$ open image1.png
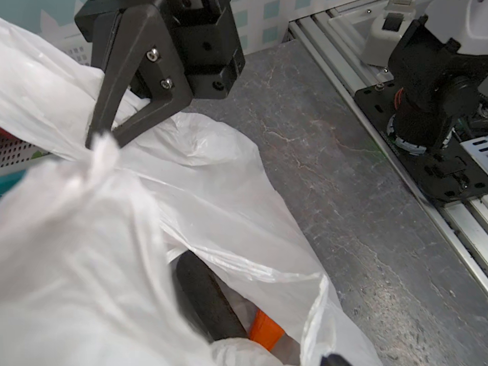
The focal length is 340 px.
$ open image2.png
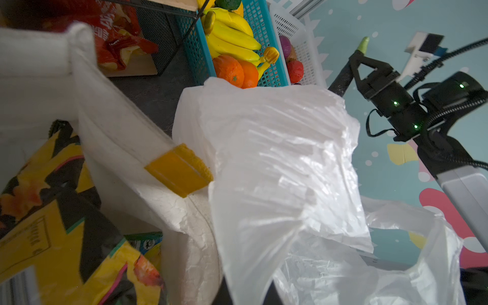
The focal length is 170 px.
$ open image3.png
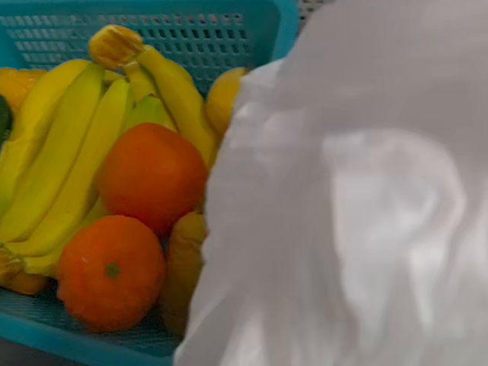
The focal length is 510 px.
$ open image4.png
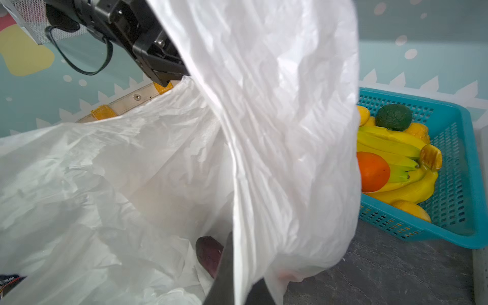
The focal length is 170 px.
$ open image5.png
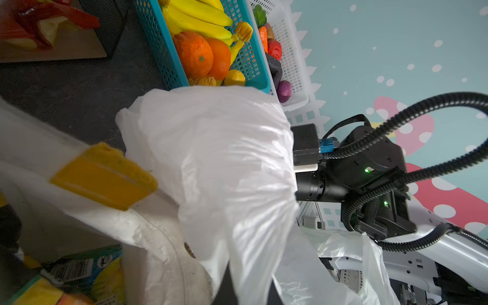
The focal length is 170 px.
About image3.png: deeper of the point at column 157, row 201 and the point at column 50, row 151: the point at column 50, row 151
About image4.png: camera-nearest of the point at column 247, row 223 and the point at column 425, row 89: the point at column 247, row 223
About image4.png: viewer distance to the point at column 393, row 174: 13.3 inches
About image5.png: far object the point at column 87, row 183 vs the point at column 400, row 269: the point at column 400, row 269
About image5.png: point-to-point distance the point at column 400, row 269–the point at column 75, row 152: 20.3 inches
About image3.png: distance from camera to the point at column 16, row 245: 15.2 inches
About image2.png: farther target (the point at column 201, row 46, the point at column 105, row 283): the point at column 201, row 46
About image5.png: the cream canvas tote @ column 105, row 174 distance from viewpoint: 3.4 inches
